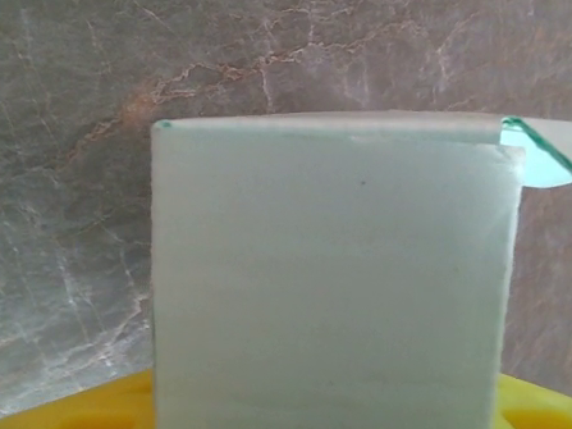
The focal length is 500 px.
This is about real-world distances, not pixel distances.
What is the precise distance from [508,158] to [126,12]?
16.5 centimetres

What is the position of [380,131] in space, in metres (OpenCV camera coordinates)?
(0.010, -0.008, 0.050)

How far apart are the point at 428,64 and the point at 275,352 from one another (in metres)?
0.29

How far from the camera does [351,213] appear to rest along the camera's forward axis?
0.05m

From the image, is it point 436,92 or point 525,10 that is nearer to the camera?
point 436,92

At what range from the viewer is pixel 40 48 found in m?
0.16

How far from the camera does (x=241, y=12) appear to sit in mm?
210

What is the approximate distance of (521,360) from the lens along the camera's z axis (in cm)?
45.9

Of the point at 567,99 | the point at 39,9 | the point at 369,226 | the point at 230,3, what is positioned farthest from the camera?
the point at 567,99

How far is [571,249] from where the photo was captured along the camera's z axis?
0.52 m

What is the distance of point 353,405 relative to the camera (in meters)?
0.06

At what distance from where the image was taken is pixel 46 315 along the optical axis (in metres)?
0.17

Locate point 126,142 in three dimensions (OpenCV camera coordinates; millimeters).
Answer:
(-58, -26, 184)

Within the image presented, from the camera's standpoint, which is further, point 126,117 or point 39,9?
point 126,117

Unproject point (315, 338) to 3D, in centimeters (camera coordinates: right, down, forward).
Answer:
(0.3, 1.3, 5.5)

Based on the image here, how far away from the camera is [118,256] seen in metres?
0.19

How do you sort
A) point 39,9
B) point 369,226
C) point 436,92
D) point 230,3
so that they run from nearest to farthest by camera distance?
1. point 369,226
2. point 39,9
3. point 230,3
4. point 436,92

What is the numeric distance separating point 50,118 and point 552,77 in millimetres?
427

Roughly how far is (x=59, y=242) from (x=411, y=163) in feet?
0.50

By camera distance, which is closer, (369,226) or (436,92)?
(369,226)

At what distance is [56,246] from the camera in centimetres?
17.3

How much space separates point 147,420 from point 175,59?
15.3 centimetres

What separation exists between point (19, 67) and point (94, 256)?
6.7cm
